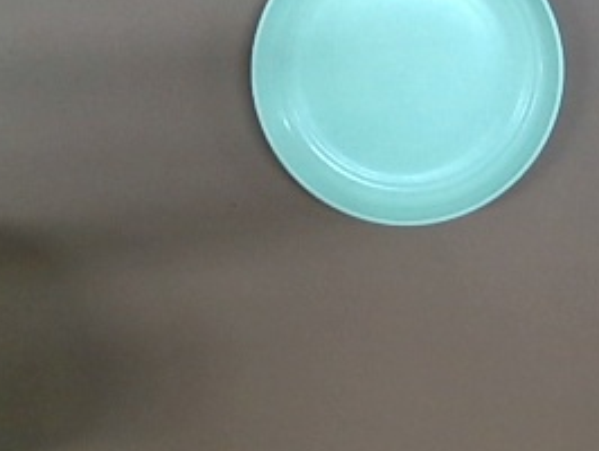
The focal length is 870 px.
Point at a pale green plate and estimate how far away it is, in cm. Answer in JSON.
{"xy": [408, 39], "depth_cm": 55.9}
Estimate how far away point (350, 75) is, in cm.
56.4
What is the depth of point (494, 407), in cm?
64.1
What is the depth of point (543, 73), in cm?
55.9
